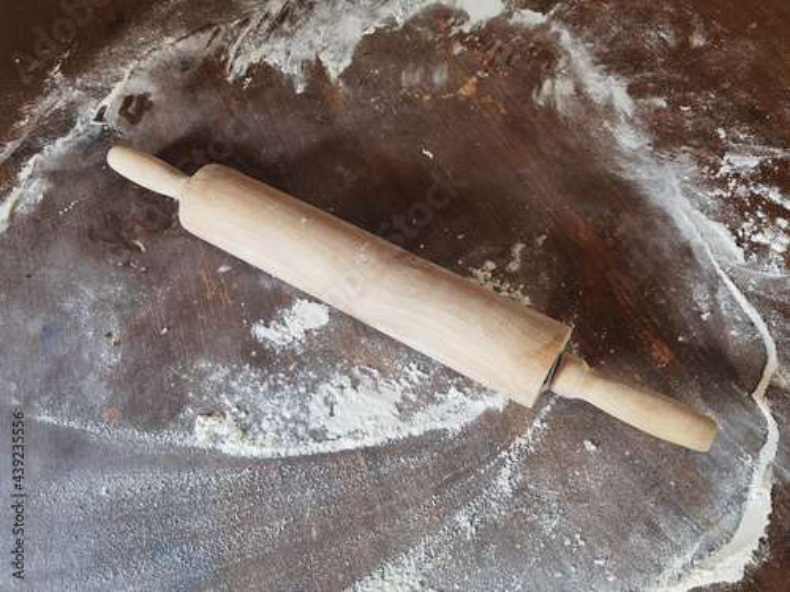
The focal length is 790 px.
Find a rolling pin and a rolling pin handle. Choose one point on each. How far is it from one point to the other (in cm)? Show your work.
Rolling pin: pixel (402, 294), depth: about 52.6 cm
Rolling pin handle: pixel (634, 404), depth: about 49.2 cm
Difference in the image plane: about 15.9 cm
Depth difference = 52.6 - 49.2 = 3.4 cm
Distance = sqrt(difference in the image plane^2 + depth difference^2) = sqrt(15.9^2 + 3.4^2) = 16.3 cm
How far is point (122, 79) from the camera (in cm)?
67.7
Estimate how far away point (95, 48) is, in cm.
69.4
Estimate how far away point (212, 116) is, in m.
0.663
